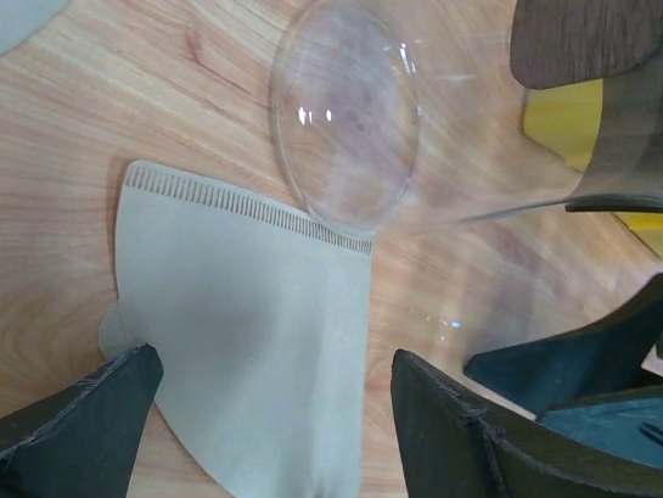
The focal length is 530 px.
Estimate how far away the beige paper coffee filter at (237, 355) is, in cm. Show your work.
Actual size: about 9.8 cm
Edge pixels: (219, 484), (260, 196)
Apparent size = sqrt((260 - 219)^2 + (484 - 196)^2) = 291 px
Distance from the camera = focal length * actual size / apparent size = 530 * 9.8 / 291 = 17.8 cm
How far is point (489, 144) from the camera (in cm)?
27.2
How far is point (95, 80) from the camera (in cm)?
13.6
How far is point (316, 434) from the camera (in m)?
0.208
